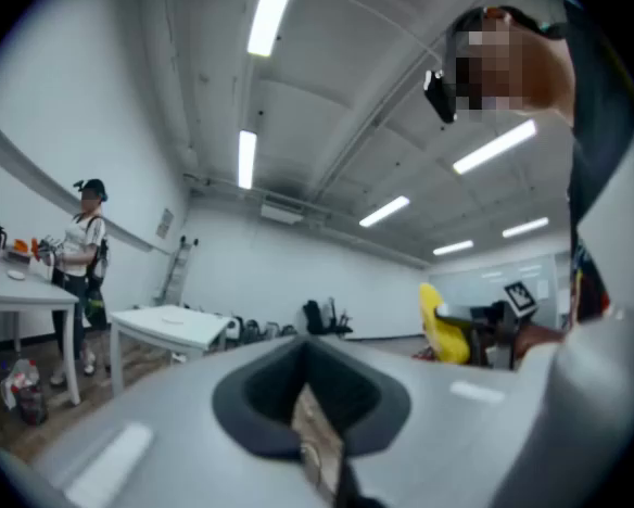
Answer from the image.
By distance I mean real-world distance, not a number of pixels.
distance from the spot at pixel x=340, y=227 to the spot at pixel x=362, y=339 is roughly 3.29 meters
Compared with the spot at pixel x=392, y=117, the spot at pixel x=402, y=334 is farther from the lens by 3.10 meters.
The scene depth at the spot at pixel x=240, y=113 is 1.66 meters.
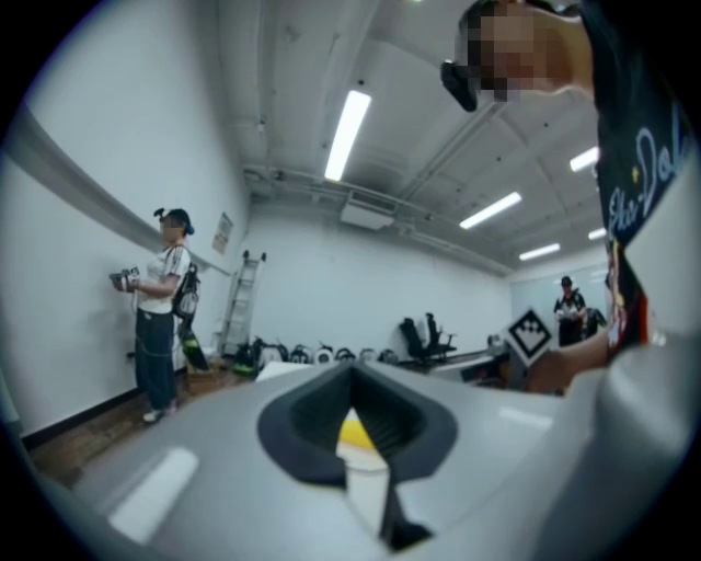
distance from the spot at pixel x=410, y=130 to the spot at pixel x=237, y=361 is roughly 4.04 meters
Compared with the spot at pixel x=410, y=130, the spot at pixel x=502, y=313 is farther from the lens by 2.94 meters.
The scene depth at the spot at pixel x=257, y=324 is 2.55 meters.
